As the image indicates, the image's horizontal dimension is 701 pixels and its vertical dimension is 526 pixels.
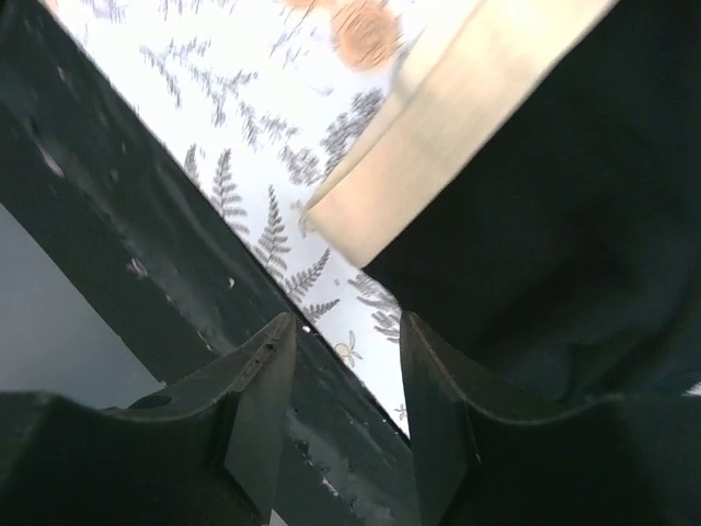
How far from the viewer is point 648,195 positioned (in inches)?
6.33

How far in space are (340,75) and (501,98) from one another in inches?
2.83

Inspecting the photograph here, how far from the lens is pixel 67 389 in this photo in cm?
31.8

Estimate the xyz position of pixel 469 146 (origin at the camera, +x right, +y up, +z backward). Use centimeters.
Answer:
(4.9, 5.0, -17.6)

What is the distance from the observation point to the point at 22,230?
27.7cm

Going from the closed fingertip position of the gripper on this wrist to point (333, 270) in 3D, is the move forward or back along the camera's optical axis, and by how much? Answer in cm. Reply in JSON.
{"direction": "forward", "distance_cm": 7.7}

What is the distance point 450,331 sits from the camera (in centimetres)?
19.6

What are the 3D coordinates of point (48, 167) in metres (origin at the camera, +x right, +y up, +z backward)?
(-0.180, 0.060, -0.253)

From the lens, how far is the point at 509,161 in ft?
0.584

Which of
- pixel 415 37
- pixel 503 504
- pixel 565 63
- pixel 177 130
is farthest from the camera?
pixel 177 130

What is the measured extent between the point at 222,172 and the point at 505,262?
0.147 metres

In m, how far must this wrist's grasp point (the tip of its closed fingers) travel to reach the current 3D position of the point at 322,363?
0.106

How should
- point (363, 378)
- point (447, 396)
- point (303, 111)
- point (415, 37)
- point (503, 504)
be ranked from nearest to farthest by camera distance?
point (503, 504), point (447, 396), point (415, 37), point (303, 111), point (363, 378)

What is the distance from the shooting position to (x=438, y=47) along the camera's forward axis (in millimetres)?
176

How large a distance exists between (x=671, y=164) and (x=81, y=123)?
0.285 m

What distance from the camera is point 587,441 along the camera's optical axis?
0.126 ft

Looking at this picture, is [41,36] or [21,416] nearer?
[21,416]

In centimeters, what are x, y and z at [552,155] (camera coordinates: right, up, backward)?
(8.2, 4.6, -17.4)

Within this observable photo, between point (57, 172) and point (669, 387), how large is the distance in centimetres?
33.4

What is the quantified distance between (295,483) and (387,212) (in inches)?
7.93

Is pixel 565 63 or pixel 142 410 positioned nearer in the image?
pixel 142 410

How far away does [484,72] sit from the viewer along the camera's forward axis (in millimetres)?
164

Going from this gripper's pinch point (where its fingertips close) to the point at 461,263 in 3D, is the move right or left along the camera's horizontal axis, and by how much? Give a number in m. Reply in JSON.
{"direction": "right", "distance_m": 0.052}

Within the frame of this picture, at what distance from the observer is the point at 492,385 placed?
0.086 meters

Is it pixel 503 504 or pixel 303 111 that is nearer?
pixel 503 504

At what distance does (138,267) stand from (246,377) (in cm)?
20.2

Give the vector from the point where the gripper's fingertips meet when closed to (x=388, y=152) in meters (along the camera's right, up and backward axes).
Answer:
(0.018, 0.070, -0.042)
